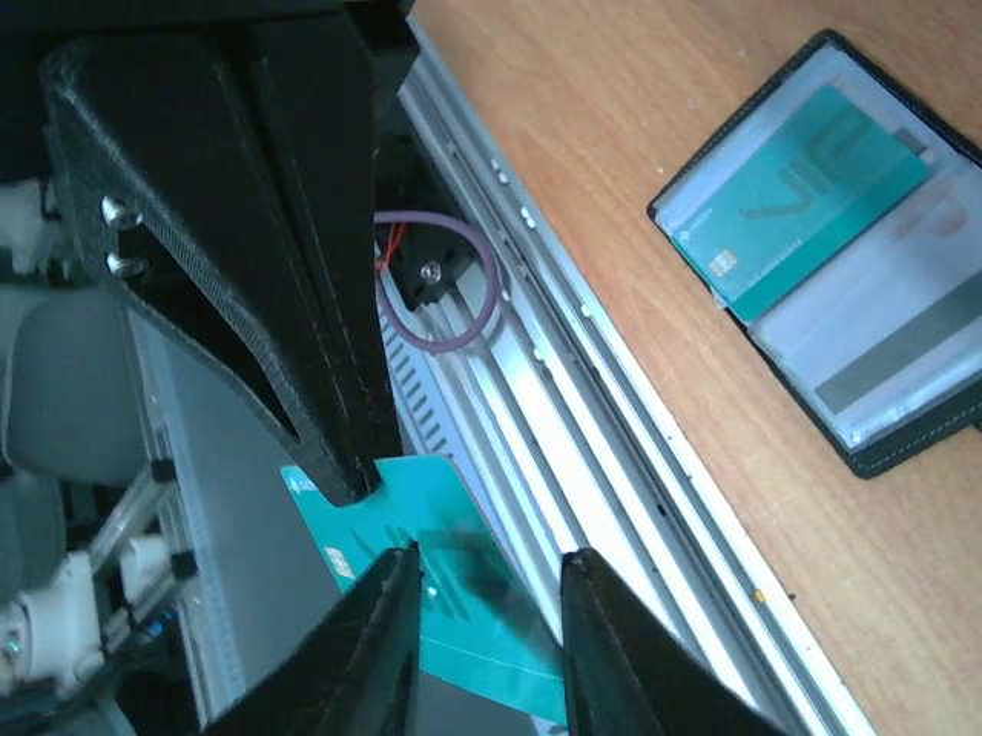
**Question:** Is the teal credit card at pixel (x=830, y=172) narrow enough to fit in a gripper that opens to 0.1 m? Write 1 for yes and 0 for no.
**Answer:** 1

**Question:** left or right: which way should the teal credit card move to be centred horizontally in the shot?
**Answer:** left

